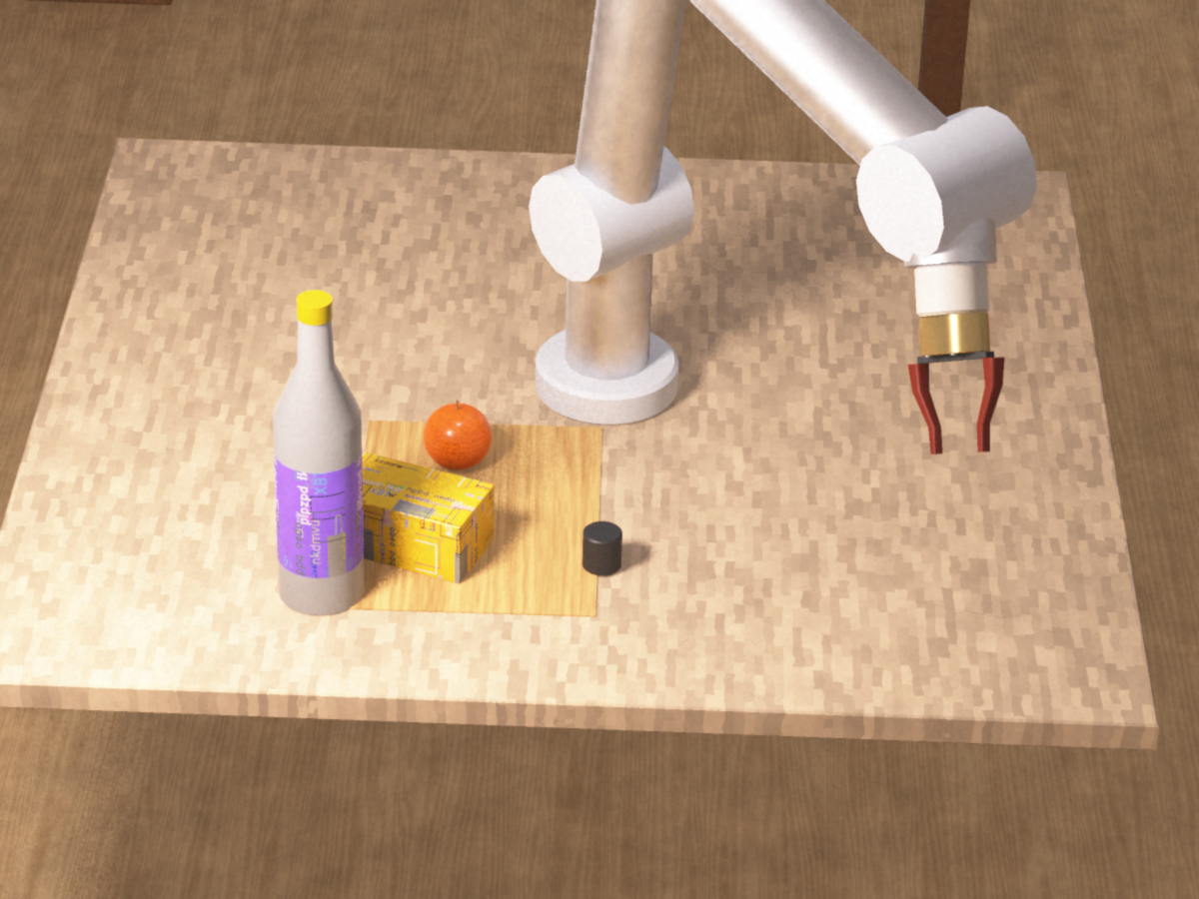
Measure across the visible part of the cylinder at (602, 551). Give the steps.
True size ≈ 4.8 cm
Edge pixels: (602, 521), (602, 575)
Size in the image = 575 − 521 = 54 px
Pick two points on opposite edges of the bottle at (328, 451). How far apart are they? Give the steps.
True size ≈ 7.4 cm
Edge pixels: (274, 453), (361, 451)
Size in the image = √((361 − 274)² + (453 − 451)²) = 87 px
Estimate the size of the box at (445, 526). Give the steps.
True size ≈ 12.5 cm
Edge pixels: (363, 505), (492, 538)
Size in the image = √((492 − 363)² + (538 − 505)²) = 133 px
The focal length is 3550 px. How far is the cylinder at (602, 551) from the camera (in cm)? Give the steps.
Distance from the camera = focal length × true size ÷ size in the image = 3550 × 4.8 ÷ 54 = 315.6 cm
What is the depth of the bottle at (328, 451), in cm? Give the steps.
Distance from the camera = focal length × true size ÷ size in the image = 3550 × 7.4 ÷ 87 = 302.0 cm
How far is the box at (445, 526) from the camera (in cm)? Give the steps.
Distance from the camera = focal length × true size ÷ size in the image = 3550 × 12.5 ÷ 133 = 333.6 cm
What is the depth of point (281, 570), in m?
3.113
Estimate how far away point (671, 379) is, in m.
3.397
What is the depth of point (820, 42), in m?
3.046
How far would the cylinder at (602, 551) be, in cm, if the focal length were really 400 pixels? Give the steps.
Distance from the camera = focal length × true size ÷ size in the image = 400 × 4.8 ÷ 54 = 35.6 cm
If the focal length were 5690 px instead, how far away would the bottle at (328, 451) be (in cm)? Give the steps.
Distance from the camera = focal length × true size ÷ size in the image = 5690 × 7.4 ÷ 87 = 484.0 cm
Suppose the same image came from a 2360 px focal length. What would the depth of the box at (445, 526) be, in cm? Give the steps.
Distance from the camera = focal length × true size ÷ size in the image = 2360 × 12.5 ÷ 133 = 221.8 cm
